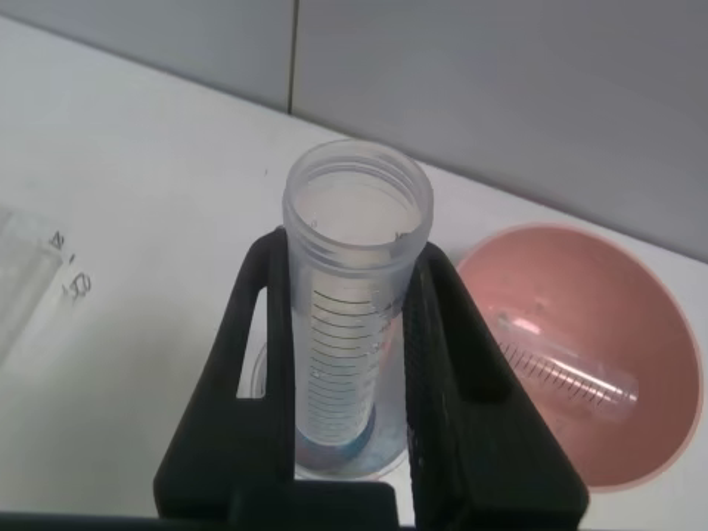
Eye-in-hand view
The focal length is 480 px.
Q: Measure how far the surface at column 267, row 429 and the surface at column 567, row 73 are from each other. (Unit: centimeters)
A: About 29.3 centimeters apart.
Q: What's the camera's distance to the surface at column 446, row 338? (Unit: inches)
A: It's 3.7 inches away.
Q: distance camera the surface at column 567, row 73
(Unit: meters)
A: Estimated at 0.293 meters.
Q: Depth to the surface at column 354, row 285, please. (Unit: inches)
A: Depth: 4.3 inches.
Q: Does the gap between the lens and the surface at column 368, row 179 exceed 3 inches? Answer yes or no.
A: yes
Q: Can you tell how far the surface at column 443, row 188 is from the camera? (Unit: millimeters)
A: It's about 392 millimeters away.
